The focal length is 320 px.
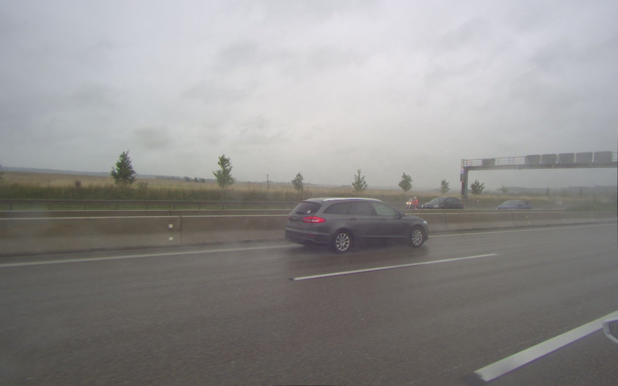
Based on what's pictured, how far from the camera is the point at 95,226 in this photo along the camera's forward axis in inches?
325

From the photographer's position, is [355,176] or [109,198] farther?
[355,176]

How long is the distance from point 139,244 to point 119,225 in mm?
730

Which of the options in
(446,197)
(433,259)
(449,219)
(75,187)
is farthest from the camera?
(446,197)

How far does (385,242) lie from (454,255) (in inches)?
107

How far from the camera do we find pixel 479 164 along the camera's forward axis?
47713 mm

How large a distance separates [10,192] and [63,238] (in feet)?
71.8

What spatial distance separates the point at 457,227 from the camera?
15.5 meters

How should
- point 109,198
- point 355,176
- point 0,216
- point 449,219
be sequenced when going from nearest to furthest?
point 0,216
point 449,219
point 109,198
point 355,176

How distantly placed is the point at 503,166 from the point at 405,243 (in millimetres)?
42483

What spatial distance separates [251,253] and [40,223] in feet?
17.4

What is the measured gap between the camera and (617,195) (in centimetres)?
2935

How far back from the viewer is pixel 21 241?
24.6 ft

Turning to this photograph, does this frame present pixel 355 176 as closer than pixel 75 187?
No

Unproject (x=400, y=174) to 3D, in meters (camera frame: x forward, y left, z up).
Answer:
(51.39, -14.42, 3.32)

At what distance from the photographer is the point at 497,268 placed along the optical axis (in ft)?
22.1

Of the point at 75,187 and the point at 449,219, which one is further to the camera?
the point at 75,187

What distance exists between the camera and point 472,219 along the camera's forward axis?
16.6 metres

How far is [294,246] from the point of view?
24.8 ft

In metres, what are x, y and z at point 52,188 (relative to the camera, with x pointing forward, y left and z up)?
(24.62, 20.09, 0.50)

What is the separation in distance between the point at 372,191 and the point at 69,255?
3686 centimetres

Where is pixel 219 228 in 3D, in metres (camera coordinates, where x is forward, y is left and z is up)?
(6.91, 2.00, -0.69)

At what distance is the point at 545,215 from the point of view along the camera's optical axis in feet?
67.4
